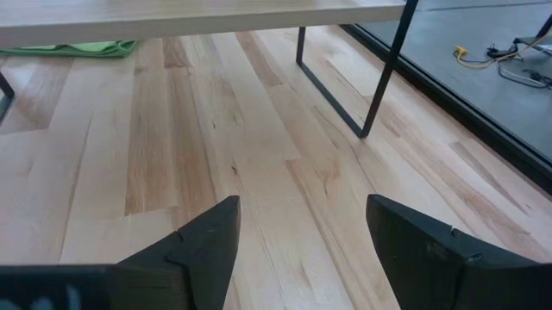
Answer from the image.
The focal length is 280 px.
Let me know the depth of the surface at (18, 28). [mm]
155mm
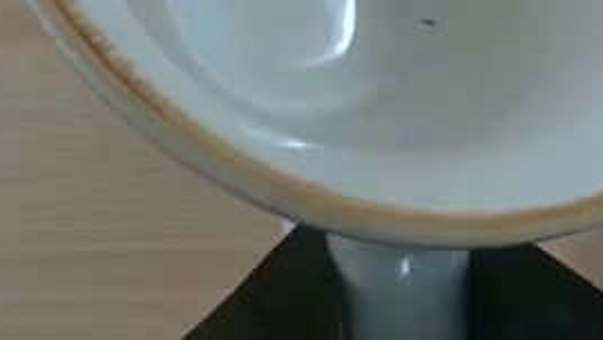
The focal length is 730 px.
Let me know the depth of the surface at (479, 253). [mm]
85mm
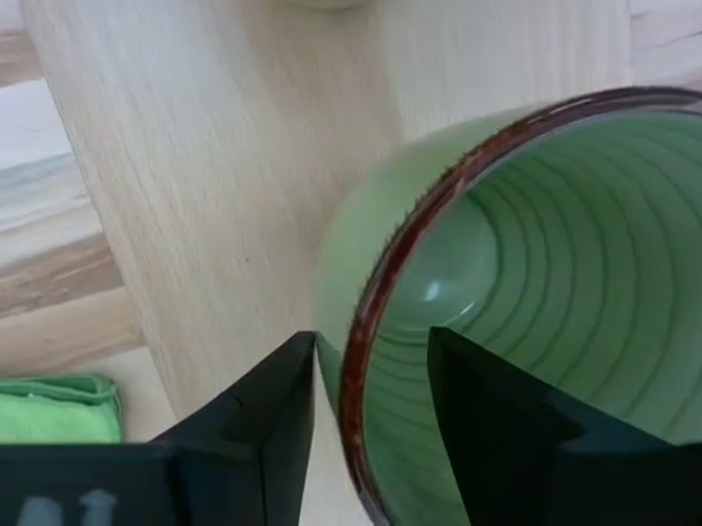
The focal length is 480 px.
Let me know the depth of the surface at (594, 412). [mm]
67mm
